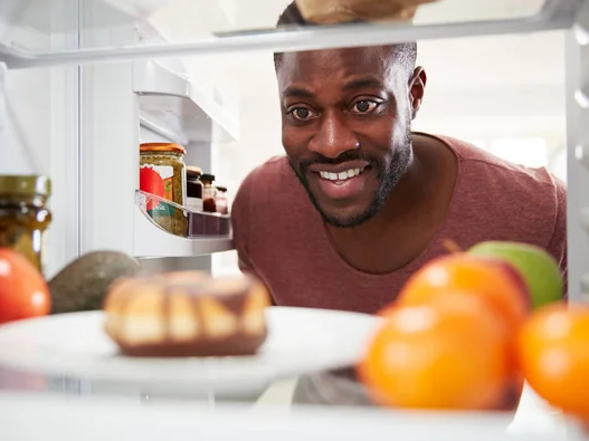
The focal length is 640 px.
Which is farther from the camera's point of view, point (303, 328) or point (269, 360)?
point (303, 328)

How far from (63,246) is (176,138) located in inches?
28.4

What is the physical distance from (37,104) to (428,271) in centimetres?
73

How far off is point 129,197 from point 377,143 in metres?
0.56

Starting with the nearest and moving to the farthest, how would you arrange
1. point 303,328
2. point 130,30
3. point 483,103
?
1. point 303,328
2. point 130,30
3. point 483,103

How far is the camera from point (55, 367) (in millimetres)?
426

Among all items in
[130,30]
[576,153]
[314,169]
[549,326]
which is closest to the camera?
[549,326]

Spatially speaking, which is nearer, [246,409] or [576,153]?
[246,409]

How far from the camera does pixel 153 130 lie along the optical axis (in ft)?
4.90

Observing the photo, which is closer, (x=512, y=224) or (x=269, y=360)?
(x=269, y=360)

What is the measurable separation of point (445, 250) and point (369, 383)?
1166mm

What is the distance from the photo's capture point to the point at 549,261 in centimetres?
59

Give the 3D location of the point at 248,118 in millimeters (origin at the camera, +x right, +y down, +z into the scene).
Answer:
(-335, -742, 4677)

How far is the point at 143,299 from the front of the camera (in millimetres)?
452

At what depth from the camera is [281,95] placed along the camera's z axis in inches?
57.9

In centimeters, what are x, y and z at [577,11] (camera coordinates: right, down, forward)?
(31, -23, 71)

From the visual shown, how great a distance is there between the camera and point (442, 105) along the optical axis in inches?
194

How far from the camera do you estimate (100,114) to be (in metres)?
1.11

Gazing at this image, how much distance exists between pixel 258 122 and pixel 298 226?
3.06m

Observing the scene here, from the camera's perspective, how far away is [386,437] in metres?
0.32

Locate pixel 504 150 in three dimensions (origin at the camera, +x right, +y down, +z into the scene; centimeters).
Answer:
(165, -55, 509)

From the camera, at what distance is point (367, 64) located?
1.34 meters

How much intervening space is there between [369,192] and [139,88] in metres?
0.61
